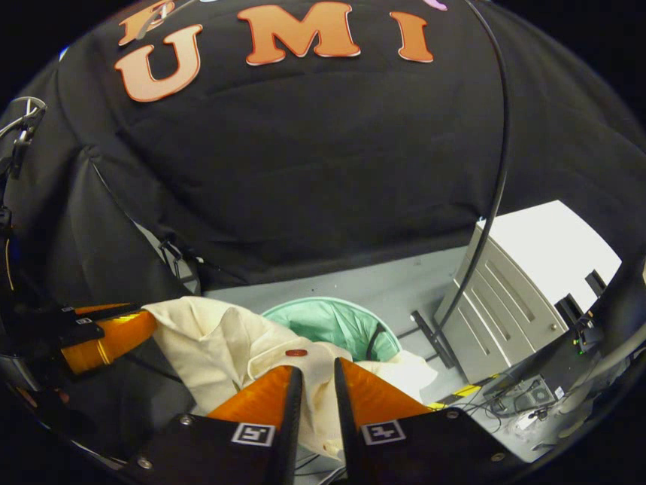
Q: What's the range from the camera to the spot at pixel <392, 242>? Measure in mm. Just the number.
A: 1079
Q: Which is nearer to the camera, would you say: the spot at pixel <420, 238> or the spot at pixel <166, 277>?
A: spot at pixel <166, 277>
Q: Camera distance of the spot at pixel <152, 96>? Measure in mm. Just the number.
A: 490
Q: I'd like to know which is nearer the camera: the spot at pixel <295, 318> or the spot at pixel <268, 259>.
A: spot at pixel <295, 318>
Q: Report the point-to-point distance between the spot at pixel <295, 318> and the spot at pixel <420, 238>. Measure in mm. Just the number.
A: 773
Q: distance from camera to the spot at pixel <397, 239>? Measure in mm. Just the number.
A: 1069
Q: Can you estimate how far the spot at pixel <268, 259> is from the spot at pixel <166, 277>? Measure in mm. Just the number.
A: 472
